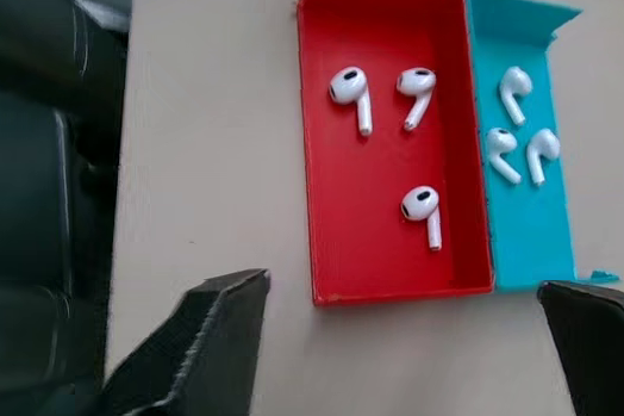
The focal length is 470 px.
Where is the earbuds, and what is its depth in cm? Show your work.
Position in the image: (416, 93)
Edge pixels: (416, 68), (416, 126)
Apparent span = 126 - 68 = 58 px
True span ≈ 2.8 cm
Depth = focal length * true span / apparent span = 470 * 2.8 / 58 = 22.7 cm
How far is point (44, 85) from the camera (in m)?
0.385
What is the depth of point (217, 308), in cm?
7.2
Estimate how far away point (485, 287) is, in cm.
21.0
